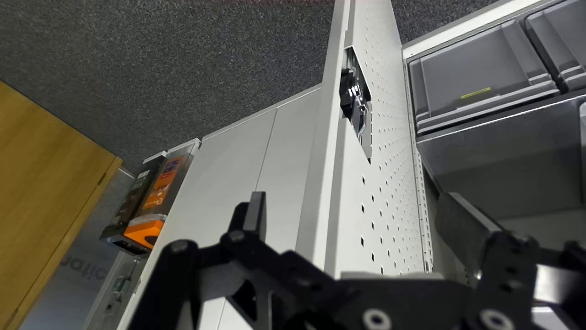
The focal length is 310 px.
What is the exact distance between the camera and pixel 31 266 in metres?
1.876

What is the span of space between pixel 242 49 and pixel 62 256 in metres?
1.748

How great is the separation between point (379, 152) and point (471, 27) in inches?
43.65

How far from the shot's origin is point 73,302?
2.107 metres

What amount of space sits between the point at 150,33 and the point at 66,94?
0.893 meters

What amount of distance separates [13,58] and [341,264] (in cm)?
240.3

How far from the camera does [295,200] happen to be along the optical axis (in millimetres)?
1197

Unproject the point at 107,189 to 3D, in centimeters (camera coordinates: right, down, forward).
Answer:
(-140.6, 19.4, 243.6)

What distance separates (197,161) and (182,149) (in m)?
0.279

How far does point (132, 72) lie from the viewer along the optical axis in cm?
177.8

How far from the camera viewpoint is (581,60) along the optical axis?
92.1cm

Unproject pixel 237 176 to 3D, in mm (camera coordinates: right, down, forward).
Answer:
(-251, 60, 1558)

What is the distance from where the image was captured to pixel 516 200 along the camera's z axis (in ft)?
3.997

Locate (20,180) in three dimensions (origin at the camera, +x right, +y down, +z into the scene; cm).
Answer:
(-166.8, 9.8, 195.6)

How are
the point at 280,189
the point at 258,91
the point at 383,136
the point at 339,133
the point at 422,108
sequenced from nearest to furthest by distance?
the point at 339,133, the point at 383,136, the point at 422,108, the point at 280,189, the point at 258,91

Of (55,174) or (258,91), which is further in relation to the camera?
(55,174)

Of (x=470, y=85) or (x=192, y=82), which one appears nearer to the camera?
(x=470, y=85)

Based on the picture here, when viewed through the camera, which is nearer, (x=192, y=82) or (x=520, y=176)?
(x=520, y=176)

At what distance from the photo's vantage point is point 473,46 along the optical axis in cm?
119.7

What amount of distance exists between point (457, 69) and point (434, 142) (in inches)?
13.16

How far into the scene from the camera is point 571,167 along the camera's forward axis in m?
1.043

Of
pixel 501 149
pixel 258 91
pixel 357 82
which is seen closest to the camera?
pixel 357 82

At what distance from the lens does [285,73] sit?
1.605m
